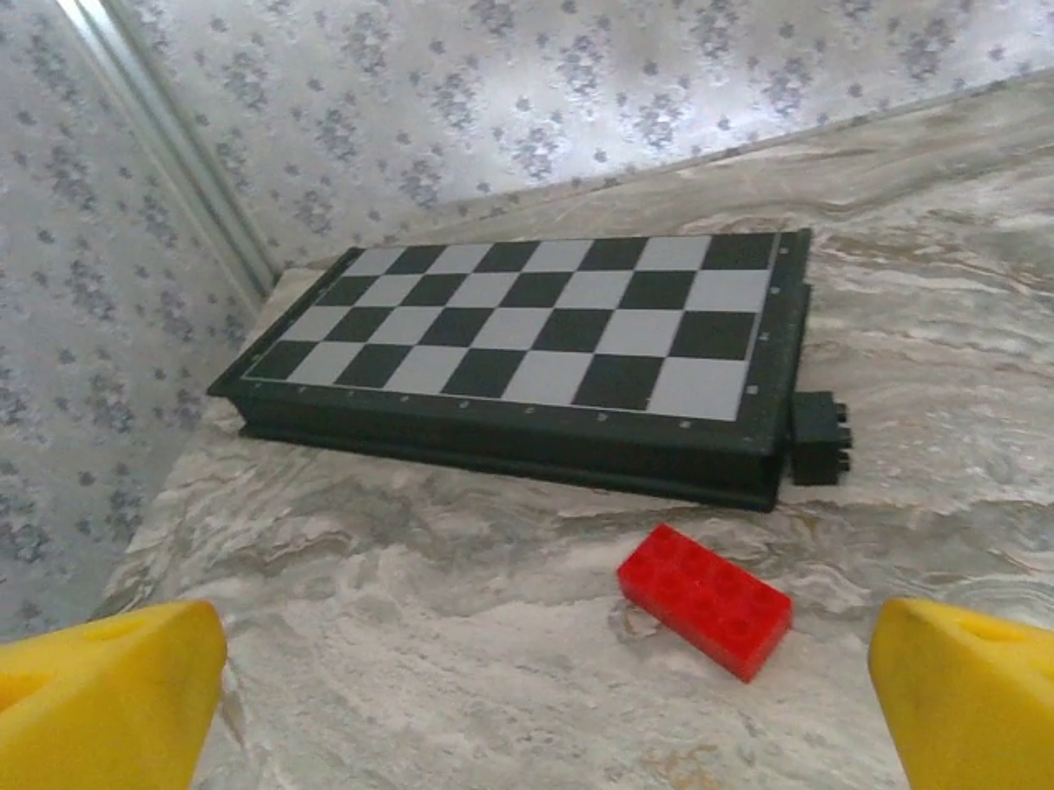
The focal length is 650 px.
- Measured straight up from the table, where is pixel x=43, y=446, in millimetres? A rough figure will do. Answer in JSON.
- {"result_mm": 49}
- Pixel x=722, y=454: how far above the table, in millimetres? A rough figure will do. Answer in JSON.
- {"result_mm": 37}
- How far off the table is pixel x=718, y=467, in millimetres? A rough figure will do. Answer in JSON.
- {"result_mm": 28}
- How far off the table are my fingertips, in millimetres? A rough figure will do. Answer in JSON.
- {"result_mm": 170}
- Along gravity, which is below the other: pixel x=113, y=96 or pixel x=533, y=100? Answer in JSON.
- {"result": "pixel x=533, y=100"}
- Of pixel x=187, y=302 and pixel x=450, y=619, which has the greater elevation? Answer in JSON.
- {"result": "pixel x=187, y=302"}
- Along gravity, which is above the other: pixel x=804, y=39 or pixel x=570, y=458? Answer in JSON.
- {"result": "pixel x=804, y=39"}
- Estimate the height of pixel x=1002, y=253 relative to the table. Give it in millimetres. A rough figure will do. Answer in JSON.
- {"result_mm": 0}
